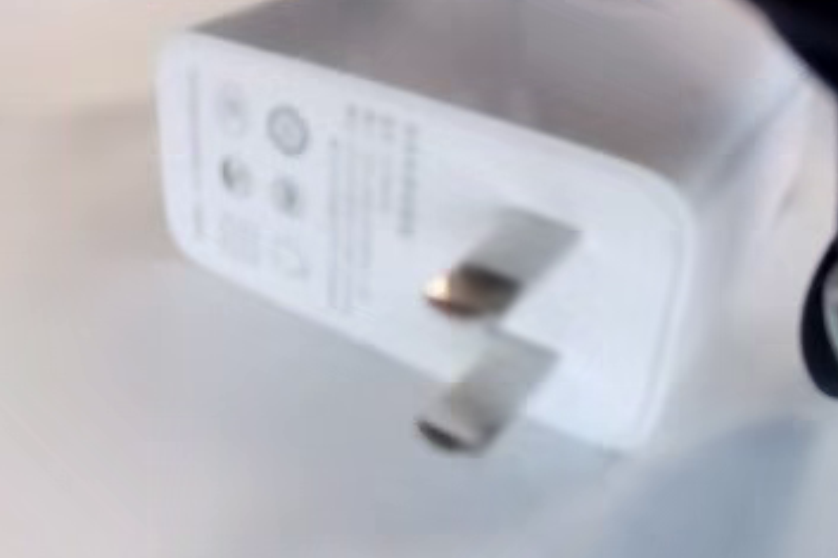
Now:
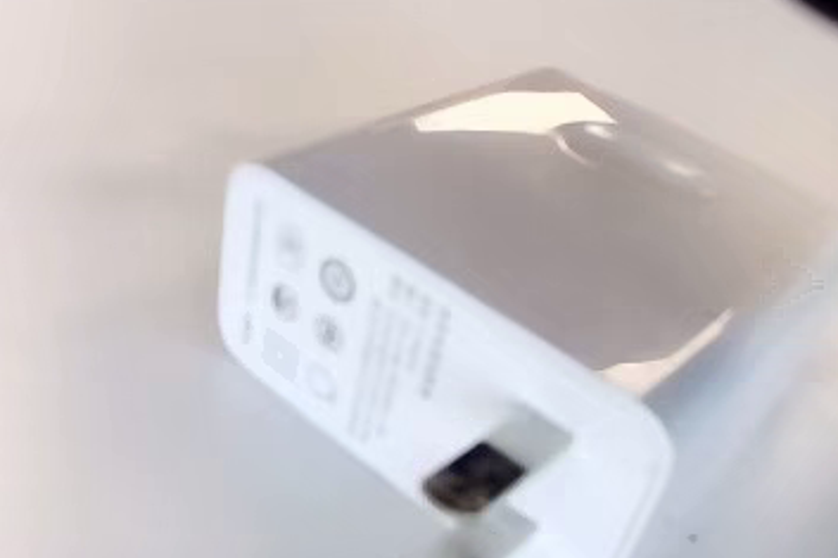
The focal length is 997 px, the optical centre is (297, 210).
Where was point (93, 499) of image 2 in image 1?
[105, 463]
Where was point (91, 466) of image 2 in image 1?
[81, 431]
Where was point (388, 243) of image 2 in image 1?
[342, 70]
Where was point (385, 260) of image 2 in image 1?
[344, 89]
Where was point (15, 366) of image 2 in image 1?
out of view
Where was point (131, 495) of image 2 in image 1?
[142, 444]
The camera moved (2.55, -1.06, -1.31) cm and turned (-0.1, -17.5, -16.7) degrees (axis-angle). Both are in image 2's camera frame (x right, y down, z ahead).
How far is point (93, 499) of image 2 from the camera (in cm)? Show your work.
Same point in image 1: (105, 463)
Lens distortion: too large to triangulate
Depth ≈ 10.3 cm
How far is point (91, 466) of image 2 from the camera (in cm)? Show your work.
Same point in image 1: (81, 431)
Lens distortion: too large to triangulate
Depth ≈ 10.7 cm
